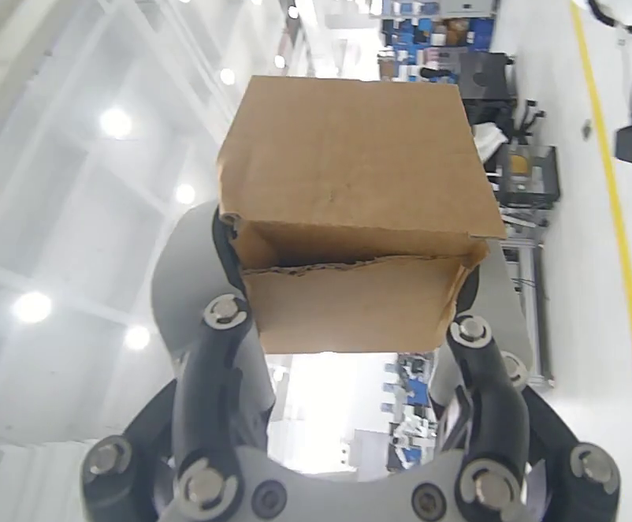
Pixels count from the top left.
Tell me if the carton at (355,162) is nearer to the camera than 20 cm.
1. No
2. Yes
2.
